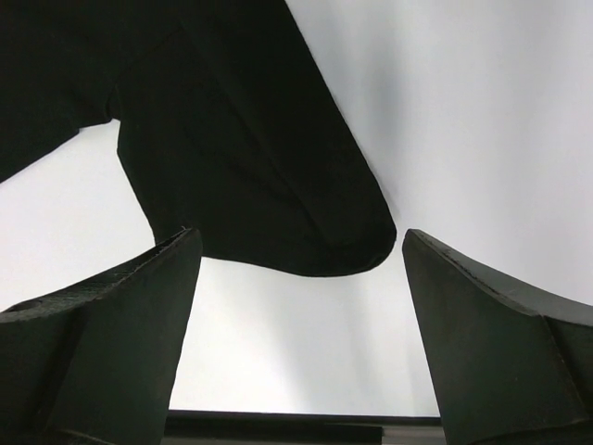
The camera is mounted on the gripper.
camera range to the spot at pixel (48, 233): 13 inches
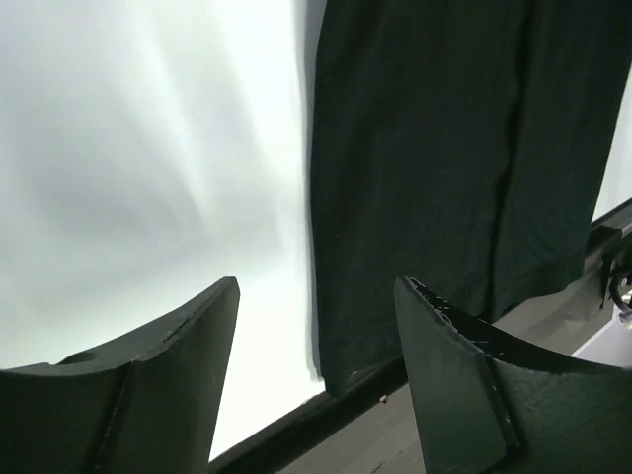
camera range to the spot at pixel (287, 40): 6 inches
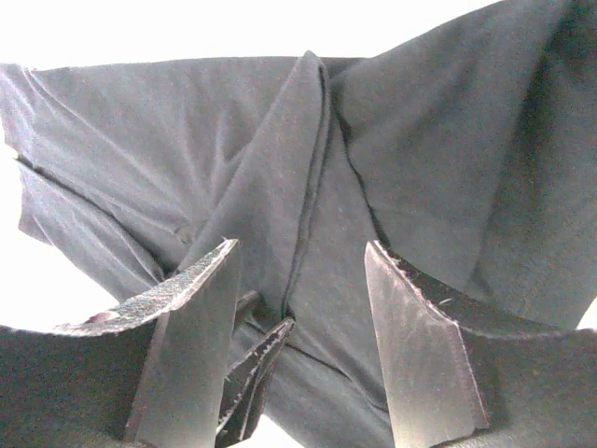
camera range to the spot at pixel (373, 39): 7 inches
